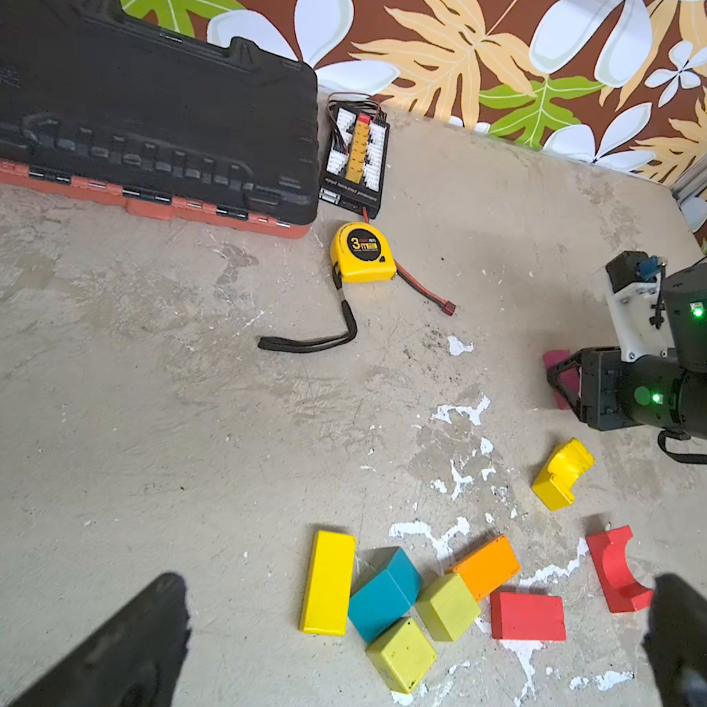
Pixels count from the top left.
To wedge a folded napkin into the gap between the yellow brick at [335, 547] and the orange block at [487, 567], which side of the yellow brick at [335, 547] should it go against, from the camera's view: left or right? right
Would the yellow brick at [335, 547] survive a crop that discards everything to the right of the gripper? yes
